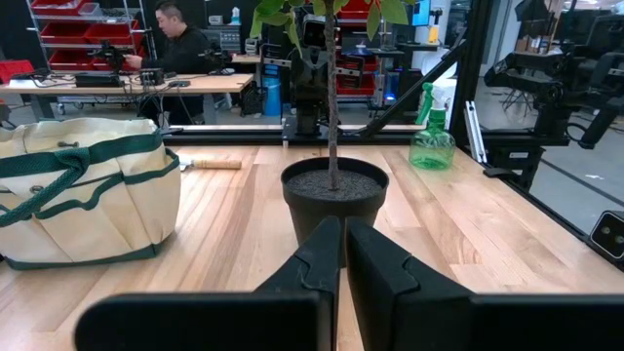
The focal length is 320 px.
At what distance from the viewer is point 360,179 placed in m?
0.38

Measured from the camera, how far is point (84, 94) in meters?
1.88

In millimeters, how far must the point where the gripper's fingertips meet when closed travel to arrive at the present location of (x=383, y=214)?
374

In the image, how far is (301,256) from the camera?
0.07 metres

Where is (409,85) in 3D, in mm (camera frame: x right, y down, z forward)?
(1189, -1159, 3921)

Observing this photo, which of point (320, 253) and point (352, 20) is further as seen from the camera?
point (352, 20)

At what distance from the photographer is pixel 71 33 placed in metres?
4.10

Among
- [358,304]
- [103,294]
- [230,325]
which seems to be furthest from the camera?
[103,294]

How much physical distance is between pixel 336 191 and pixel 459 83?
52.7 centimetres

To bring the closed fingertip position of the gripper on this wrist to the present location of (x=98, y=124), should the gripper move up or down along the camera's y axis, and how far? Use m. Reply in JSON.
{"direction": "up", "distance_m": 0.083}

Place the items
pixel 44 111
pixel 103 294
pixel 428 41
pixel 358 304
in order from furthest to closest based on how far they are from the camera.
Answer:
1. pixel 428 41
2. pixel 44 111
3. pixel 103 294
4. pixel 358 304

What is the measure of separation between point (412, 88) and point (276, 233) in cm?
50.3

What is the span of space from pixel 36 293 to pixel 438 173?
2.022ft

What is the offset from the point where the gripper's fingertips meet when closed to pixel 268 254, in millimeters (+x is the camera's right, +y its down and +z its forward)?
(-66, 74, 274)

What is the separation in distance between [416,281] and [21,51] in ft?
19.19

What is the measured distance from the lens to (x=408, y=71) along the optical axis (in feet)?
12.62

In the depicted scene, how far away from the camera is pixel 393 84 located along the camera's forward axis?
4182 mm

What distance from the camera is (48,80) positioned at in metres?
2.02

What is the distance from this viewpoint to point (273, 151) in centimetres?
71.5

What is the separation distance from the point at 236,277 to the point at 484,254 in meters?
0.30

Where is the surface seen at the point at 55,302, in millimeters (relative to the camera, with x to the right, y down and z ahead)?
(-258, 124, 310)

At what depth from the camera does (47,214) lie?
1.003 ft

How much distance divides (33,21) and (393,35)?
4.61 metres

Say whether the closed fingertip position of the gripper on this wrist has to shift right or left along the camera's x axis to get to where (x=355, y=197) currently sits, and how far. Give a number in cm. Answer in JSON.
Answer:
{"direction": "right", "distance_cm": 3.4}

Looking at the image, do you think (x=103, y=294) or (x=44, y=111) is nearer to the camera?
(x=103, y=294)

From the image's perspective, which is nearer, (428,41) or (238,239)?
(238,239)

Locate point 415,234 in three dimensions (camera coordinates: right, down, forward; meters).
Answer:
(0.137, 0.076, 0.426)
